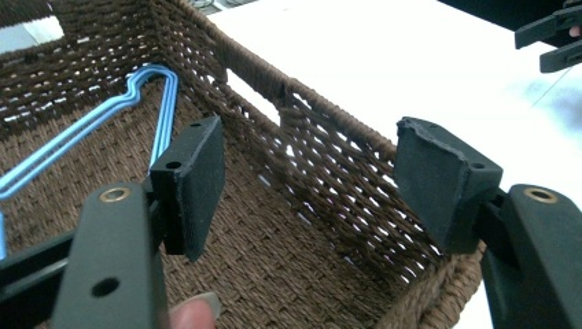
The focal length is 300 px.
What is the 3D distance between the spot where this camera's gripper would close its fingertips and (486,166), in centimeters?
5.6

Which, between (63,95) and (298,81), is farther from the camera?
(63,95)

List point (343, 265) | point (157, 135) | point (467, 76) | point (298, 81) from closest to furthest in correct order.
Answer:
point (298, 81) < point (343, 265) < point (157, 135) < point (467, 76)

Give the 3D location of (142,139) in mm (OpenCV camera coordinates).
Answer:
(-152, -26, 302)

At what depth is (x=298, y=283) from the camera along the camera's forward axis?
22.0cm

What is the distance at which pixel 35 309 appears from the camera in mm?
63

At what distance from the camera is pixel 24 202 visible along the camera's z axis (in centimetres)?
24.9

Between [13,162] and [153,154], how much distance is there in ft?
0.414

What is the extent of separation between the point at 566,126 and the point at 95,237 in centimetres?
48.7

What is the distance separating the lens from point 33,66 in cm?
28.7

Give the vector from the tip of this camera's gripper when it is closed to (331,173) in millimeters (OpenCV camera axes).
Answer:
(23, 11, 96)

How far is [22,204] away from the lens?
0.247 metres

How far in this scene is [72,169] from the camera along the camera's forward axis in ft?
0.896

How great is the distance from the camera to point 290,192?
0.263m

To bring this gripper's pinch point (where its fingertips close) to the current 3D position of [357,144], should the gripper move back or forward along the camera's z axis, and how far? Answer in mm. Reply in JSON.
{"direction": "forward", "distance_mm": 69}

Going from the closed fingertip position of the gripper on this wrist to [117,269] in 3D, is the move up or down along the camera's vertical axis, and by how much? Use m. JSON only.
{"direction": "down", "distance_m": 0.023}

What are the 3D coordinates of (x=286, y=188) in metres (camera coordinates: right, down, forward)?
(-0.004, 0.021, 0.266)

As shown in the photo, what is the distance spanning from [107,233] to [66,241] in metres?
0.016

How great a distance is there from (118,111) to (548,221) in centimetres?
36.4

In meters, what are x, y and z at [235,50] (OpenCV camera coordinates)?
(-0.043, -0.088, 0.228)

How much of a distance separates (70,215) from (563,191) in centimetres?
46.0

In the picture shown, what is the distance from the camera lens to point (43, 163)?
0.233 meters

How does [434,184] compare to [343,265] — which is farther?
[343,265]

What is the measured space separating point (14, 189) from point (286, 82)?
21.2 cm

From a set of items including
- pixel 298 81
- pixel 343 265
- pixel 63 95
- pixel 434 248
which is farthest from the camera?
pixel 63 95

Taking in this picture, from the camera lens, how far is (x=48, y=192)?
256 millimetres

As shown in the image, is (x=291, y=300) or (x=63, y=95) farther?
(x=63, y=95)
